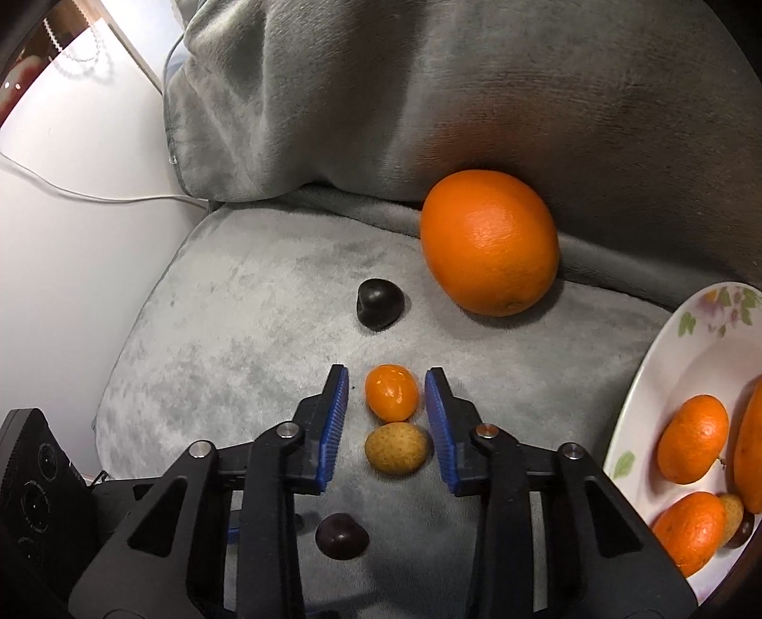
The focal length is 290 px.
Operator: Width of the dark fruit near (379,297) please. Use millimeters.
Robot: 25 millimeters.
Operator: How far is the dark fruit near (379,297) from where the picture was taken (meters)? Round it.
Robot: 0.15 meters.
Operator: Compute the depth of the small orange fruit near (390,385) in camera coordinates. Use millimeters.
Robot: 126 millimeters.
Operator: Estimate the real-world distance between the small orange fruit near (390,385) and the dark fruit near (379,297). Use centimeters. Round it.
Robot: 5 centimeters.
